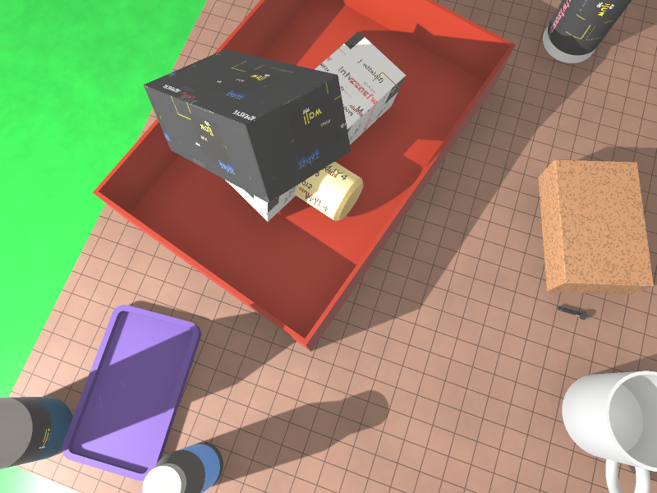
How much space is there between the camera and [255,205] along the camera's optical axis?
532 millimetres

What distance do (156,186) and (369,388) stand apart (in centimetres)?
32.5

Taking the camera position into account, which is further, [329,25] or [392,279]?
[329,25]

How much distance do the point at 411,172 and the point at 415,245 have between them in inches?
3.37

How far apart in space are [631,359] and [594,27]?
356 millimetres

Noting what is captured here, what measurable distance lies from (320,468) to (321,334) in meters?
0.130

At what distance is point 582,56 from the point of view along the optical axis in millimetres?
597

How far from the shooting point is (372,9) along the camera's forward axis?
0.614 meters

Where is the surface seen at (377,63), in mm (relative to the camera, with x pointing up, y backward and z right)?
(191, -527, 51)

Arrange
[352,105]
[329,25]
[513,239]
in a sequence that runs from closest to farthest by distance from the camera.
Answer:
[352,105], [513,239], [329,25]

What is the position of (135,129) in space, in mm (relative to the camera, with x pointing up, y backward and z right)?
(318, -1366, -523)

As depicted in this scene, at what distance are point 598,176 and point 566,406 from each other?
0.234m

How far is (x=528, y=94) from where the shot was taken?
59.8 cm

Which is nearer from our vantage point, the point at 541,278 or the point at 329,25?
the point at 541,278

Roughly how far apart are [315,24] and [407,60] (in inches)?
4.93

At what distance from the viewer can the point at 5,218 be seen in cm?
130.4

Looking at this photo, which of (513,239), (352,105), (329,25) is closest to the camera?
(352,105)

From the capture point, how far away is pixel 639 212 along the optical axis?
0.505 m

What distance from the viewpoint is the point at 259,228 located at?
0.558 m

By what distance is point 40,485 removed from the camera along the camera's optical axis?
112.5 cm

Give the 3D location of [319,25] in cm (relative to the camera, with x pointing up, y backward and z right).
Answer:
(27.7, -63.0, -1.1)

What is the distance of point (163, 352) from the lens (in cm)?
52.3

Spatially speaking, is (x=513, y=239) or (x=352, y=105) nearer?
(x=352, y=105)
